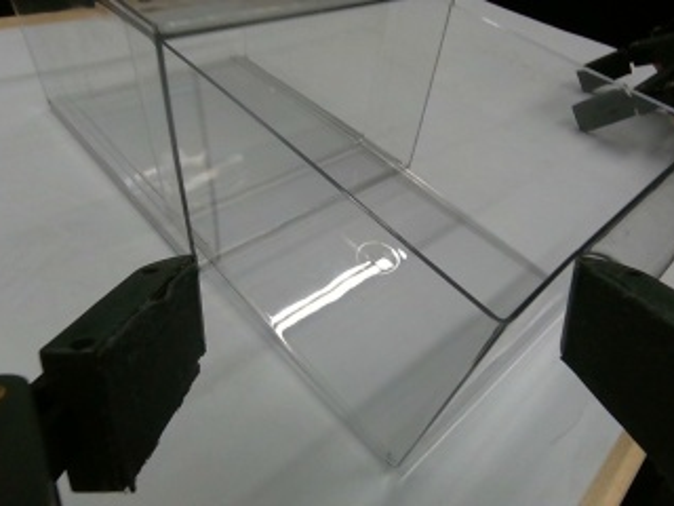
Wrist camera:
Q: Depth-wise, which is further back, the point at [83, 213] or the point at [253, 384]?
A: point at [83, 213]
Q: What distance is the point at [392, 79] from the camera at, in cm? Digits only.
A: 26.3
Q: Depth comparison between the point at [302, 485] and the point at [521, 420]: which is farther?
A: point at [521, 420]
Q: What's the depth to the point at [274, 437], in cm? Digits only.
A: 16.9
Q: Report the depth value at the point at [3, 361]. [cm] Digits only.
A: 17.7
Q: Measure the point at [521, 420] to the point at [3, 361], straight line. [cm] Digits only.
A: 20.7
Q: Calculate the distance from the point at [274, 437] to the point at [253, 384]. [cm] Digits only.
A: 2.3
